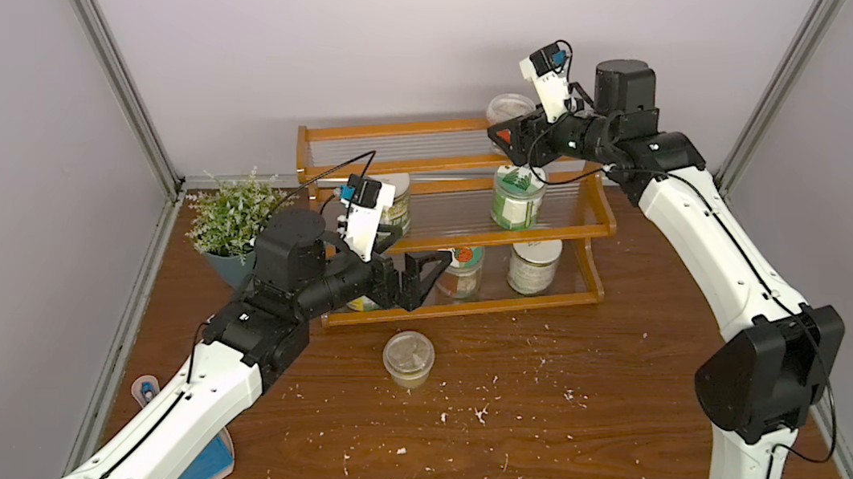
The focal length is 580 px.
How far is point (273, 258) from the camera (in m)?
0.555
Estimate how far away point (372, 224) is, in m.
0.649
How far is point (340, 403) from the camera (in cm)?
92.6
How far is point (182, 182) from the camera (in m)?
1.282
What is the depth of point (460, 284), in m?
1.003
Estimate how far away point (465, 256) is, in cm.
98.1
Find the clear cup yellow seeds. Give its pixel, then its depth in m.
(409, 355), 0.908 m
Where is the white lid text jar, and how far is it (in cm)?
(532, 263), 97.7 cm
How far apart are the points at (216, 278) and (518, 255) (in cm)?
54.3
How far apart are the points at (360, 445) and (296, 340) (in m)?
0.372
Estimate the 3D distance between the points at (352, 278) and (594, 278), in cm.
55.1
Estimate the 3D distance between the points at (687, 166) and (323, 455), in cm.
64.4
